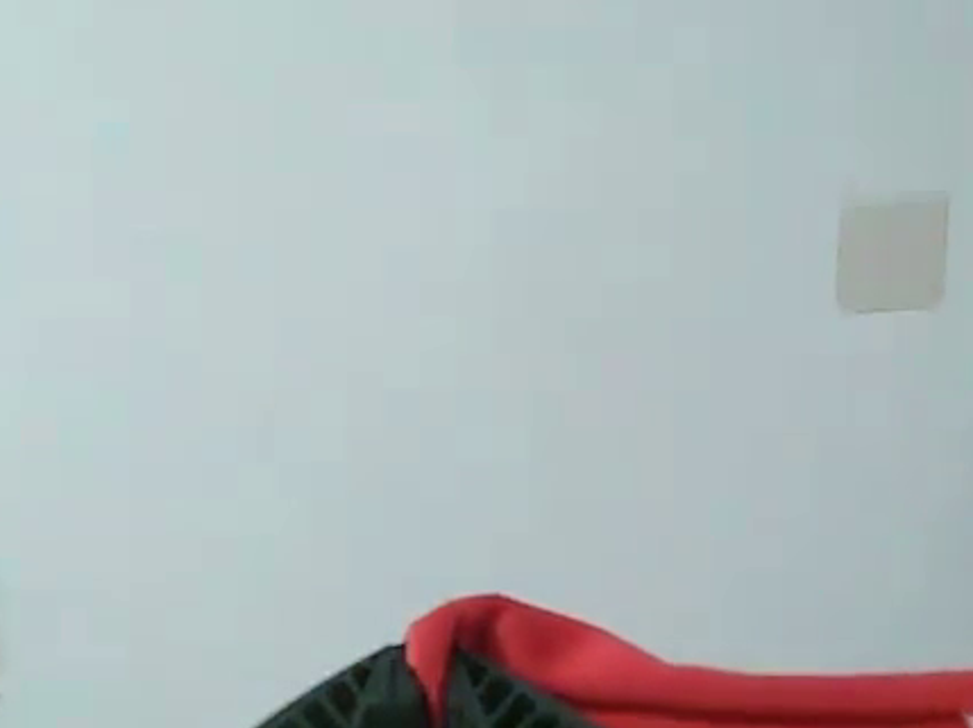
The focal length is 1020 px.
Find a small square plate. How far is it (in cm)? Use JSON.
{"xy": [897, 255], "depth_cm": 56.0}
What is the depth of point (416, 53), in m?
0.544
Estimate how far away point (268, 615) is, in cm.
61.3
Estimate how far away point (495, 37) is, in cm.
54.2
